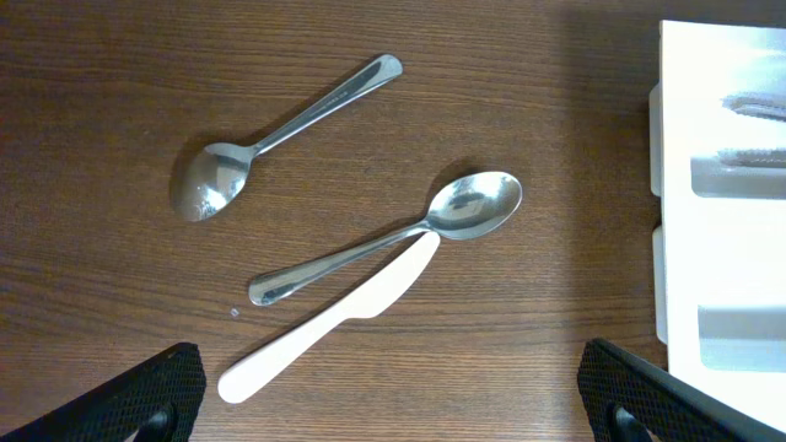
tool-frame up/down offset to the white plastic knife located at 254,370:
Down 13.2 cm
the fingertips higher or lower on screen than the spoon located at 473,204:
Lower
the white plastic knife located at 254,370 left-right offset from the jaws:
Left 9.2 cm
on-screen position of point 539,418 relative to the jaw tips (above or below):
Below
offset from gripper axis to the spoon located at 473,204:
Right 5.5 cm / down 3.9 cm
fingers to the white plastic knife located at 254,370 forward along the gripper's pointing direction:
12.3 cm
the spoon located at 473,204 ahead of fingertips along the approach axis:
18.4 cm
